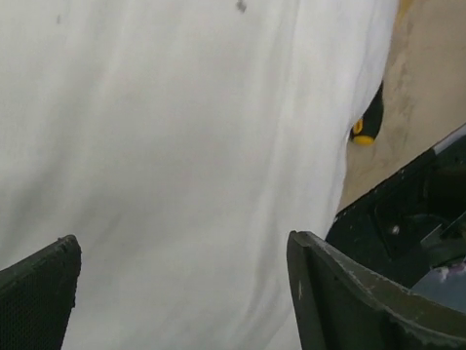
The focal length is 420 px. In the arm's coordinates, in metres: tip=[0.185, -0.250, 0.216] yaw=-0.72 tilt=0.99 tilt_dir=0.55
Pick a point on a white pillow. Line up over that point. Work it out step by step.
White pillow: pixel (103, 87)
Going straight down, the gripper lands at: (135, 227)
Offset right in the image: about -0.022 m
Offset up in the image: about 0.066 m
Image right, in the arm's axes = (cos(yaw), sin(yaw)) = (cos(-0.72), sin(-0.72)) = (0.752, -0.659)
Image up, in the arm's axes = (-sin(yaw), cos(yaw)) = (0.659, 0.752)
Move = offset right * image right + offset up * image up = -0.022 * (0.752, -0.659) + 0.066 * (0.659, 0.752) = (0.027, 0.064) m
Goal = tip + move = (0.185, -0.250) + (0.027, 0.064) = (0.212, -0.186) m
Length of the move = sqrt(0.027^2 + 0.064^2) = 0.069 m
Lined up to begin with (within 0.02 m)? 0.069 >= 0.02, so no
